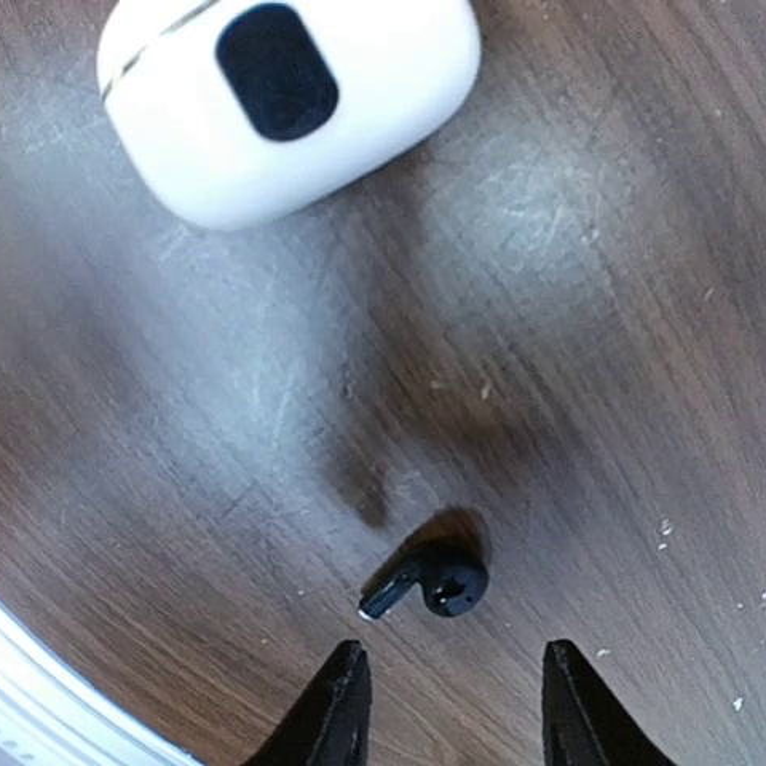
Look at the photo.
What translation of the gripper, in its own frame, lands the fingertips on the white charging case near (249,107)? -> 2.6 centimetres left, 9.4 centimetres up and 0.5 centimetres forward to get there.
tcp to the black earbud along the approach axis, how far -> Still 2.2 centimetres.
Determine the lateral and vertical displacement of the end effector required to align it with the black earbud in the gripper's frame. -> The offset is 0.1 centimetres left and 0.5 centimetres up.
